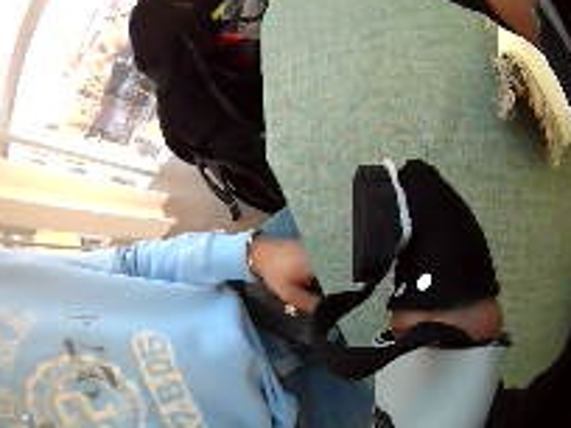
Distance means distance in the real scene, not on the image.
**Question:** How far is the point at <286, 23> from the point at <334, 236>? Round it. Tell me briefly.
**Answer:** Approximately 24 centimetres.

**Question:** How much more distant than the point at <390, 57> is the point at <188, 146>? Round it. Tell me briefly.
**Answer:** 40 centimetres, approximately.

**Question:** Compare the depth of the point at <194, 85> and the point at <334, 236>. Which is farther? Answer in a sentence.
**Answer:** That would be the point at <194, 85>.

**Question:** Order the point at <331, 51> and the point at <163, 99> by distance to the camera: which is closest? Answer in a sentence.
**Answer:** The nearer one is the point at <331, 51>.

**Question:** From this vantage point, how far off is the point at <286, 23>? Round it. Tell me briefly.
**Answer:** 20 centimetres from the camera.

